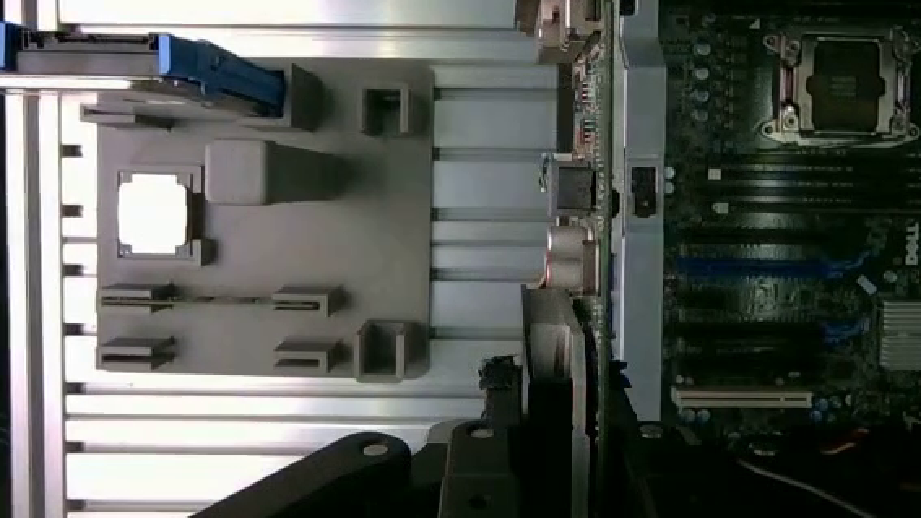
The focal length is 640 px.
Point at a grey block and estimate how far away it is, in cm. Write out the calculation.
Position in the image: (250, 172)
Opposite edges: (275, 143), (275, 202)
Span in pixels = 202 - 143 = 59 px
Real span ~ 2.6 cm
Depth = focal length * real span / span in pixels = 640 * 2.6 / 59 = 28.2 cm
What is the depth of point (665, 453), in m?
0.103
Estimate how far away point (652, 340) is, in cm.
25.6
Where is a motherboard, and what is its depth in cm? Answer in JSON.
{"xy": [853, 169], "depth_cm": 40.1}
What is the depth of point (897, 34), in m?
0.399
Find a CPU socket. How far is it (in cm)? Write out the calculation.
Position in the image: (842, 83)
Opposite edges: (778, 85), (908, 88)
Span in pixels = sqrt((908 - 778)**2 + (88 - 85)**2) = 130 px
Real span ~ 8.3 cm
Depth = focal length * real span / span in pixels = 640 * 8.3 / 130 = 40.9 cm
